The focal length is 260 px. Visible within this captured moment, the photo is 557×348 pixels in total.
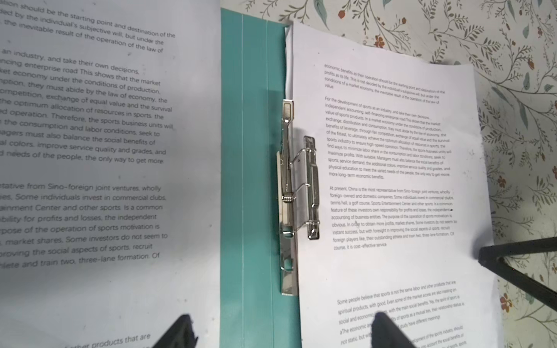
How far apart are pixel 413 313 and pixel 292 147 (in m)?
0.170

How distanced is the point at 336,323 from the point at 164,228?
139 millimetres

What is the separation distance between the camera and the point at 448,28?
314 millimetres

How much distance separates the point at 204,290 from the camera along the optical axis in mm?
165

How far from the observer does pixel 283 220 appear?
18.6cm

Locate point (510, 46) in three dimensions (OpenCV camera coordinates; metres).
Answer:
(0.323, -0.166, 0.360)

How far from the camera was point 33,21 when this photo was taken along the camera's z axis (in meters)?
0.157

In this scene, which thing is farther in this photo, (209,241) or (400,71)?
(400,71)

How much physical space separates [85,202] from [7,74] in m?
0.079

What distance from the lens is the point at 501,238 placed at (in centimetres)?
28.5

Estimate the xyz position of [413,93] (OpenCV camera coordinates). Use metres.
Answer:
(0.139, -0.077, 0.266)

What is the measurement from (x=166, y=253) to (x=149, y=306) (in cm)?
2.9

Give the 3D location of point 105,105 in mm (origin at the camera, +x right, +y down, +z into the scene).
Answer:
(-108, -39, 163)

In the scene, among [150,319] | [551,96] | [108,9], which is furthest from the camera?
[551,96]

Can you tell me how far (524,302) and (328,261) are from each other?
260 mm

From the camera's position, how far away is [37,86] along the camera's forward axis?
6.02 inches

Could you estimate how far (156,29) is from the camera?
182 mm

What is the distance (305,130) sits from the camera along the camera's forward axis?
0.691ft

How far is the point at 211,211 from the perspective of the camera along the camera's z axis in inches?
6.87

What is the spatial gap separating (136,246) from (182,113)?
0.279 ft

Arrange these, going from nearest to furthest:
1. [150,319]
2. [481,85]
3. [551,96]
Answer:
[150,319], [481,85], [551,96]

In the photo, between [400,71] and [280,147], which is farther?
[400,71]

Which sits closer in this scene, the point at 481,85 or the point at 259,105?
the point at 259,105
